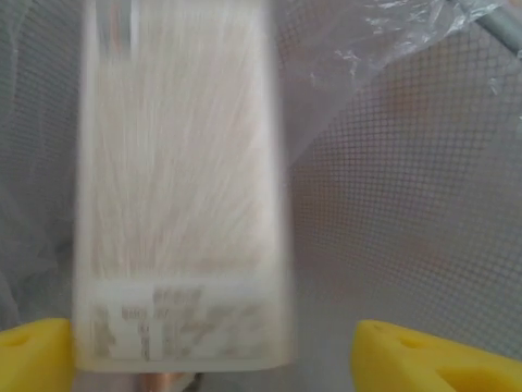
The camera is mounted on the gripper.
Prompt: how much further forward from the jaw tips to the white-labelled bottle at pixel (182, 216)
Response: Roughly 0.8 centimeters.

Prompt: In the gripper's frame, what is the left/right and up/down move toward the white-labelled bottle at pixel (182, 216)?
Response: Left 0.7 centimeters and up 2.7 centimeters.

